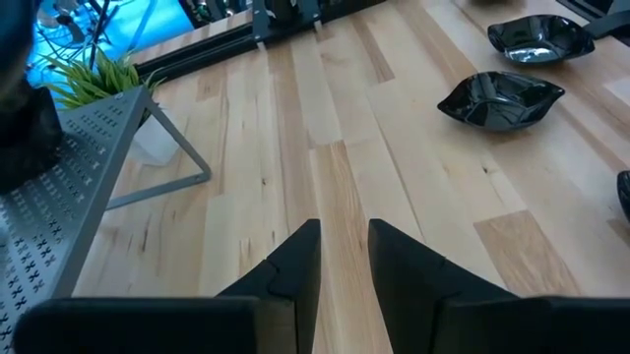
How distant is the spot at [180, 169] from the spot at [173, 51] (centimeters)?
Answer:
33.9 centimeters.
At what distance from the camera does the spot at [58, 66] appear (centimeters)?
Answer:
34.9 centimeters.
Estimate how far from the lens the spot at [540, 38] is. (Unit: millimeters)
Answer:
346 millimeters.
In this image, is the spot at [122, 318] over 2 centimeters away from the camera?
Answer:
Yes.
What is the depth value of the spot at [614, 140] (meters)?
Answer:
0.273 meters.
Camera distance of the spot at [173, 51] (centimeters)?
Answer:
63.7 centimeters.
